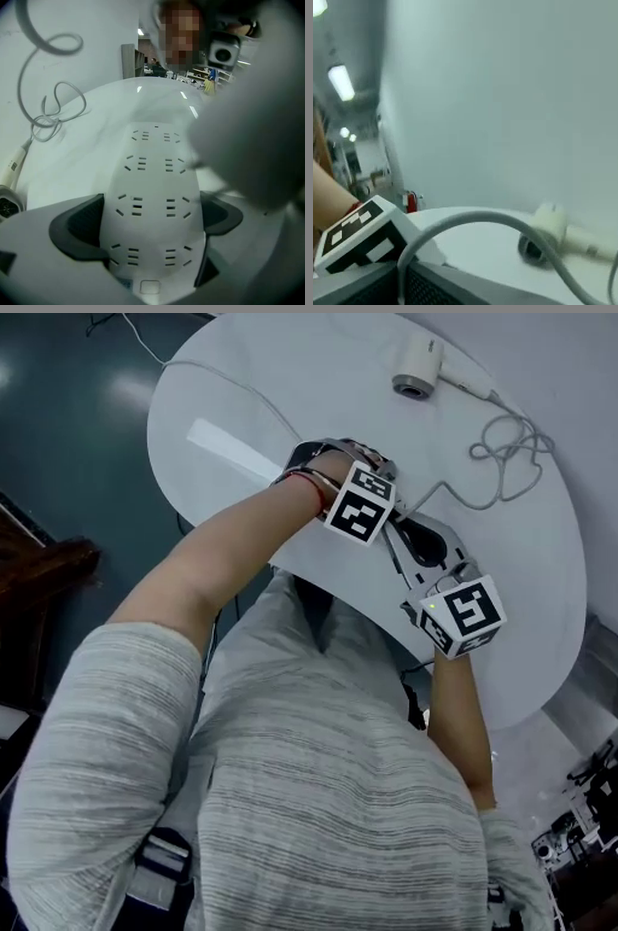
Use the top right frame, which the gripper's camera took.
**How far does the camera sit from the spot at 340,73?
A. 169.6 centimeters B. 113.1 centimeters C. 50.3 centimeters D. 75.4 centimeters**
A

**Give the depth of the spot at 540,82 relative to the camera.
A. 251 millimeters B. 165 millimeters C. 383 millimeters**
C

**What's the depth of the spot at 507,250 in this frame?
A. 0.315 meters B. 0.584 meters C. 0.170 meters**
A

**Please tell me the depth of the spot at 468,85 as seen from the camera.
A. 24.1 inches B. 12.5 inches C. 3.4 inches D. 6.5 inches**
A

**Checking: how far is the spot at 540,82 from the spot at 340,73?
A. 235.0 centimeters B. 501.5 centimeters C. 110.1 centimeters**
A

